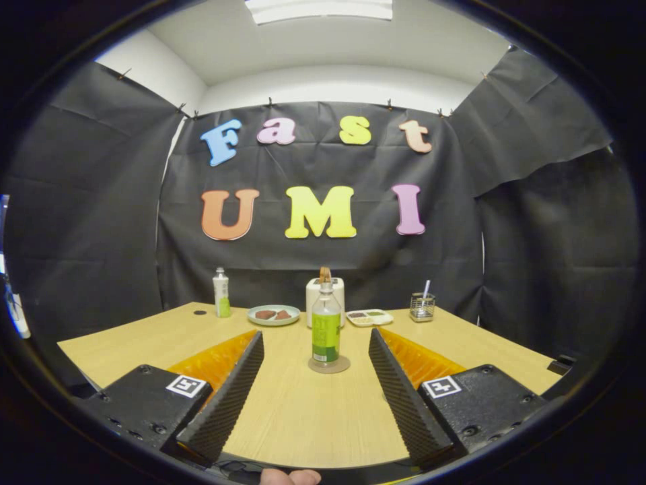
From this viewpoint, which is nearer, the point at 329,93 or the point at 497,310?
the point at 497,310

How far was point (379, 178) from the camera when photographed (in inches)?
41.20

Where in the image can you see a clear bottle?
[326, 330]

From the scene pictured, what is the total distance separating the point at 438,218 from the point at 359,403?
1.060 metres

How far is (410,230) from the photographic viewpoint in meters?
1.023

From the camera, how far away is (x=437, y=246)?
3.345 ft

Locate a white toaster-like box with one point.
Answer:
(336, 295)

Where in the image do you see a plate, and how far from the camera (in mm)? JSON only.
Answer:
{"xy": [273, 314], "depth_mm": 775}

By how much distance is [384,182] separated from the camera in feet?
3.431

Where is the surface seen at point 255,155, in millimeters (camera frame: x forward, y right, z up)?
(1047, -364, 539)

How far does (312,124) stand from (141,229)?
43.89 inches

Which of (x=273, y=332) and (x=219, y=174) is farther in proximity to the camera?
(x=219, y=174)

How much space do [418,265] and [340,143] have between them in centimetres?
83.3

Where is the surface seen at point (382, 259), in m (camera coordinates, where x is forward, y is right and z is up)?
(1.003, 0.283, -0.093)

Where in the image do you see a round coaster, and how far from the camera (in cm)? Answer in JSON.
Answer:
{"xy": [334, 368], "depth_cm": 38.1}

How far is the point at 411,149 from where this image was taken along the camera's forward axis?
3.442 ft

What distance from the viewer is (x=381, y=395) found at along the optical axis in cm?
27.1

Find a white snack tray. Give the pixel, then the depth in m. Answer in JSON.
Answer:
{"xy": [369, 317], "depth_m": 0.711}

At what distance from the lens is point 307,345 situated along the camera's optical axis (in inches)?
20.53

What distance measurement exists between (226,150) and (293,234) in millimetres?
687

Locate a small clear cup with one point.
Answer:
(422, 307)

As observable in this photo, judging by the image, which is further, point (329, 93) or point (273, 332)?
point (329, 93)

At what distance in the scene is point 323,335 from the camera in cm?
40.4
